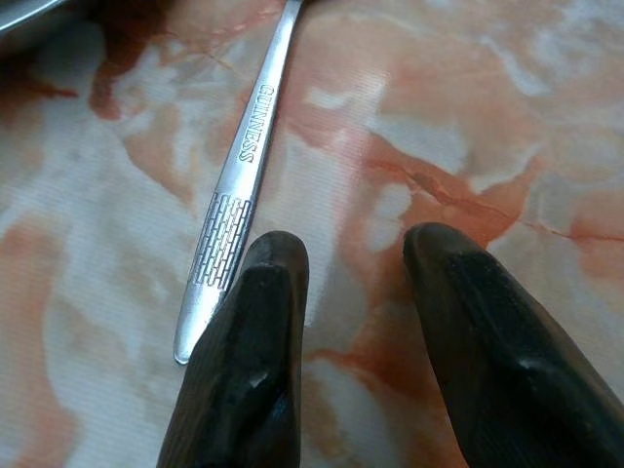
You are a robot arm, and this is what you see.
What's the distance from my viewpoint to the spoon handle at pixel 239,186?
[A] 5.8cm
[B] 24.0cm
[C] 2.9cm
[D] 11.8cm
D
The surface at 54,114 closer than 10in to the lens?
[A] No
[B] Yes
B
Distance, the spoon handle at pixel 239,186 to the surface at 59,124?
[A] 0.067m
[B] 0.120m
A
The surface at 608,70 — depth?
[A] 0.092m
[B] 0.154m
B
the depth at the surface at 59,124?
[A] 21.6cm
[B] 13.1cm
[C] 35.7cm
B
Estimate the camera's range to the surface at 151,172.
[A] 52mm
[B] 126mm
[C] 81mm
B
